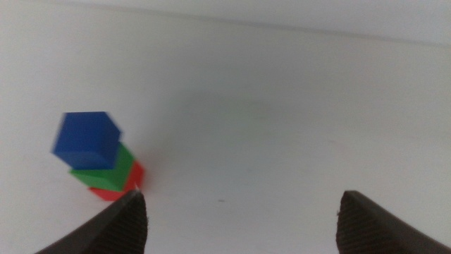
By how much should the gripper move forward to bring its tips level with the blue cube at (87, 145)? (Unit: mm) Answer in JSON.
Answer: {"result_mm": 212}
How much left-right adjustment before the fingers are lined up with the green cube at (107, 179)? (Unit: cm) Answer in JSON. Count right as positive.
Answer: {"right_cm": -14.6}
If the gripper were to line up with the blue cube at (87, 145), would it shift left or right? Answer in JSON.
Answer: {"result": "left"}
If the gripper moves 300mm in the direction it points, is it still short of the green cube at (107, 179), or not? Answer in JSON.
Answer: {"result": false}
